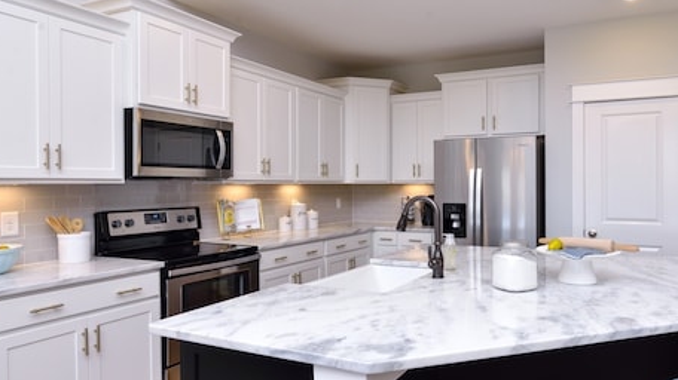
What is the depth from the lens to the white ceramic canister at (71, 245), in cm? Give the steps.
Edge pixels: (57, 247), (91, 247)
Physical size parallel to the image plane ≈ 18.1 cm
Size in pixels = 91 - 57 = 34 px
Focal length ≈ 510 px
Depth = focal length × physical size / size in pixels = 510 × 18.1 / 34 = 271.5 cm
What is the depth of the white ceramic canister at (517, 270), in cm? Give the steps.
Edge pixels: (514, 242), (514, 292)
Physical size parallel to the image plane ≈ 18.1 cm
Size in pixels = 292 - 242 = 50 px
Depth = focal length × physical size / size in pixels = 510 × 18.1 / 50 = 184.6 cm
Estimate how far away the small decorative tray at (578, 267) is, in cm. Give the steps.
Edge pixels: (536, 248), (619, 253)
Physical size parallel to the image plane ≈ 32.2 cm
Size in pixels = √((619 - 536)² + (253 - 248)²) = 83 px
Depth = focal length × physical size / size in pixels = 510 × 32.2 / 83 = 197.9 cm
